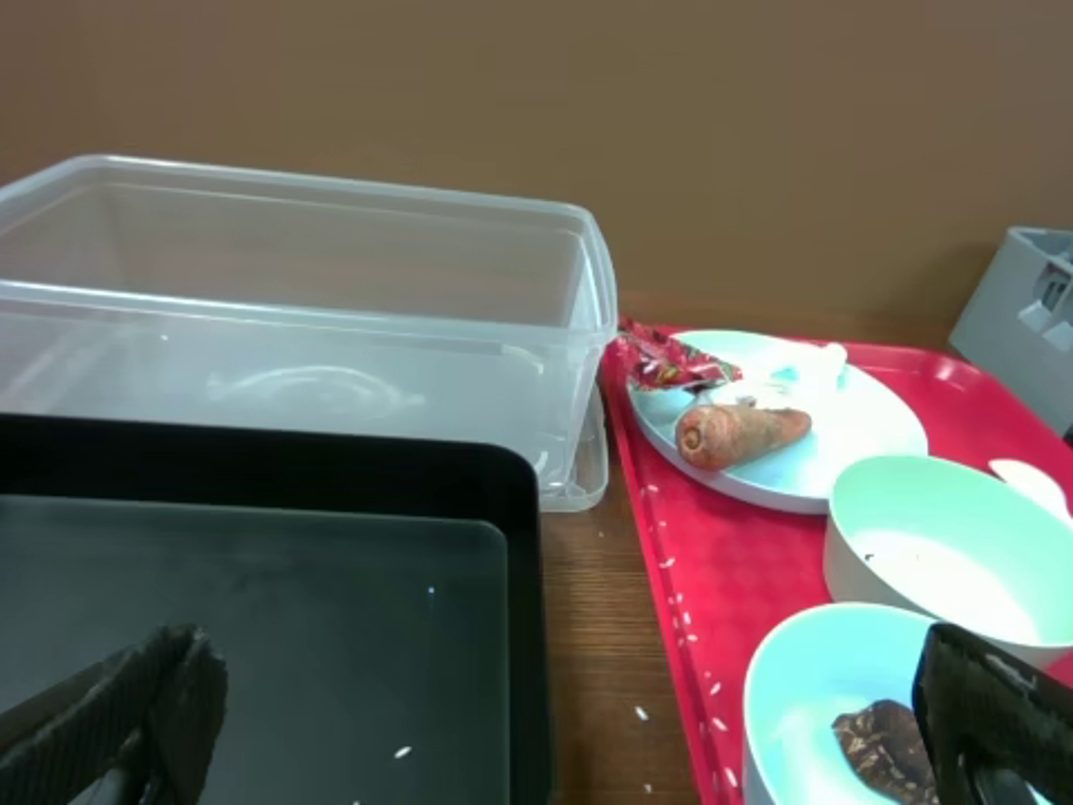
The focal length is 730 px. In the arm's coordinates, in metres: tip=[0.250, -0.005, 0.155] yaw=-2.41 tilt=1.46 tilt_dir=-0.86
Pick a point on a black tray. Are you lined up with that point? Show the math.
Black tray: pixel (430, 591)
Spot straight below the gripper: below the image
Error right in the image ≈ -0.038 m
Error up in the image ≈ 0.161 m
Image right, in the arm's axes = (cos(yaw), sin(yaw)) = (cos(-2.41), sin(-2.41)) = (-0.744, -0.668)
Image up, in the arm's axes = (-sin(yaw), cos(yaw)) = (0.668, -0.744)
Move = error right · image right + error up · image up = -0.038 · (-0.744, -0.668) + 0.161 · (0.668, -0.744) = (0.136, -0.094) m
New position = tip + move = (0.250, -0.005) + (0.136, -0.094) = (0.386, -0.099) m
Length of the move = √(0.136² + (-0.094)²) = 0.165 m
Lined up (within 0.02 m)? 0.165 ≥ 0.02, so no
